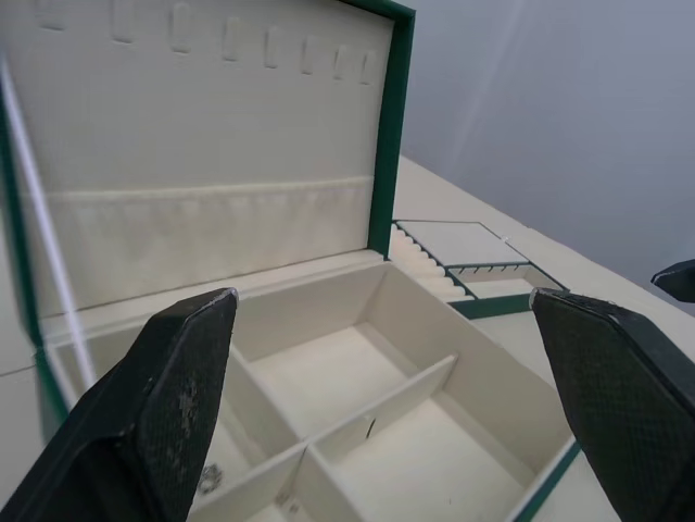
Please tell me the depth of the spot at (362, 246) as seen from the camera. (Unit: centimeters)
33.3 centimeters.
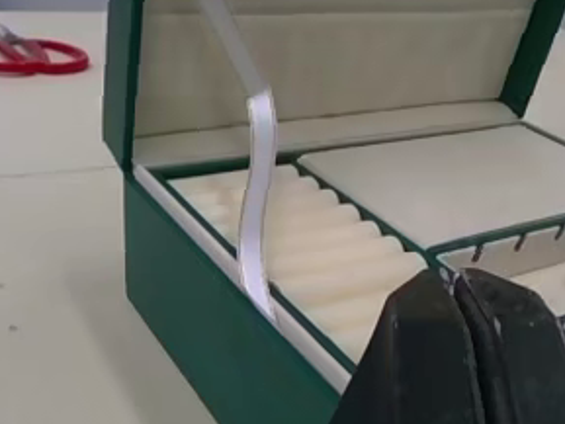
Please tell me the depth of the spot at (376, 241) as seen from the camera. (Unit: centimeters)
28.6 centimeters.
